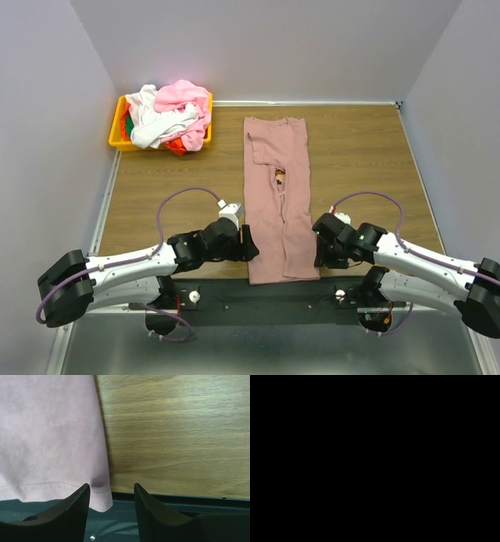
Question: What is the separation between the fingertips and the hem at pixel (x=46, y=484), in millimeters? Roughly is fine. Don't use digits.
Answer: Seventy-five millimetres

